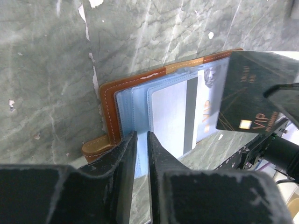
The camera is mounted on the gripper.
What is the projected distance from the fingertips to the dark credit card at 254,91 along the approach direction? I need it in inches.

1.4 inches

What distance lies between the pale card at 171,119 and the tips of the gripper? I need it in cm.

2.6 centimetres

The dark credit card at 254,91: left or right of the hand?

Right

